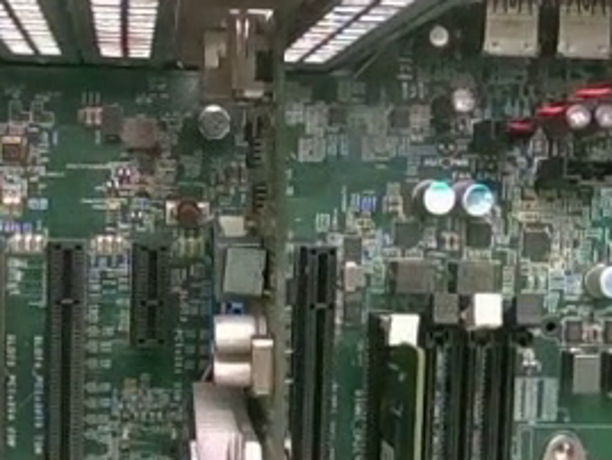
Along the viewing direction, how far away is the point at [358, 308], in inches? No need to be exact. 9 in
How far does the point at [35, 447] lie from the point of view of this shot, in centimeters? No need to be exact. 21 cm
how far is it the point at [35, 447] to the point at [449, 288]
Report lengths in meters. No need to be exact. 0.11 m
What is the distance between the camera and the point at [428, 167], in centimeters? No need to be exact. 23 cm
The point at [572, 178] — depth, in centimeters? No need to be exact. 23 cm
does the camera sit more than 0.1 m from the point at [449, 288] yes
